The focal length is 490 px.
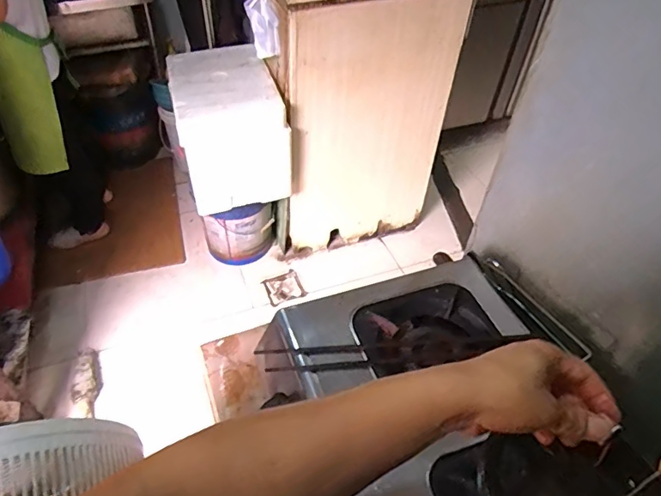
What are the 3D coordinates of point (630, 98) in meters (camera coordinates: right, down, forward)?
(0.323, -0.164, 0.558)

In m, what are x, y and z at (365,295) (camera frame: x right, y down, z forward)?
(0.048, 0.067, 0.710)

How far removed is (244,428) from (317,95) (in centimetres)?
126.3

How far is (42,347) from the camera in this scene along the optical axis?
1586mm

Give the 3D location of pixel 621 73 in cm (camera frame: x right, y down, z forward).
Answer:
(31.6, -19.2, 55.9)

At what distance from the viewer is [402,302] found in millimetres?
711

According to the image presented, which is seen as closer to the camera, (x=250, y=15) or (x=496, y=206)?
(x=496, y=206)

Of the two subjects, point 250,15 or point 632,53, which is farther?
point 250,15

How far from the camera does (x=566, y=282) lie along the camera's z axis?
721 millimetres

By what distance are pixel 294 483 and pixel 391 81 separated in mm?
1358

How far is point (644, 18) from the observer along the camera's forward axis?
20.38 inches

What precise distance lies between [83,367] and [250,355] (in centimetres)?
101.8

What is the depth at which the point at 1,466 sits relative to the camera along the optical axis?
34.9 centimetres

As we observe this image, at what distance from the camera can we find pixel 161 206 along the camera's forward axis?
2040 mm

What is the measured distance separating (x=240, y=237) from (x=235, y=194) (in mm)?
240

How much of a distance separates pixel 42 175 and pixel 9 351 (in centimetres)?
67.9

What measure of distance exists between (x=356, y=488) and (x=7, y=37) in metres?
1.373

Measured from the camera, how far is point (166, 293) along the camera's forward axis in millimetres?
1757

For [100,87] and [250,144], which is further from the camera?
[100,87]

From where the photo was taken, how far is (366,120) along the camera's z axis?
5.142ft

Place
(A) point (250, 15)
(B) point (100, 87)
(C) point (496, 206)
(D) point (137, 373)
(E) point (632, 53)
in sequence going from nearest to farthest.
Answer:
(E) point (632, 53)
(C) point (496, 206)
(A) point (250, 15)
(D) point (137, 373)
(B) point (100, 87)

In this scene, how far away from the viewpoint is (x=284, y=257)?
6.433 feet

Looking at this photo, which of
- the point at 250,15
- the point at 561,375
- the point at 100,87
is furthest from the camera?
the point at 100,87
